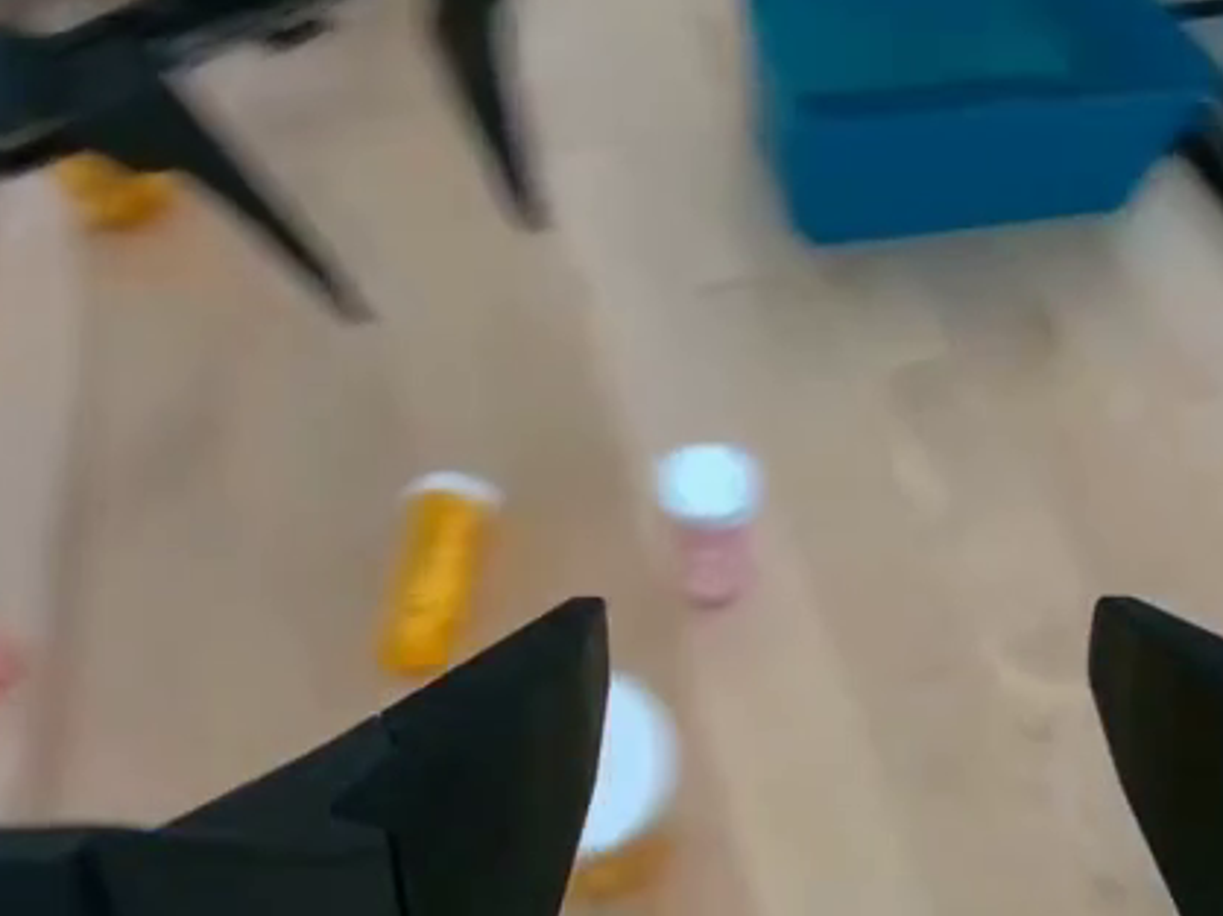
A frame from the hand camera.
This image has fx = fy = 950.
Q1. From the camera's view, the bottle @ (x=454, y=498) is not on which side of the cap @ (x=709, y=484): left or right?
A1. Right

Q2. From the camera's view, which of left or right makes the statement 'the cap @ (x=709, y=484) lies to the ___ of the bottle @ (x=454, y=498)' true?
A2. Right

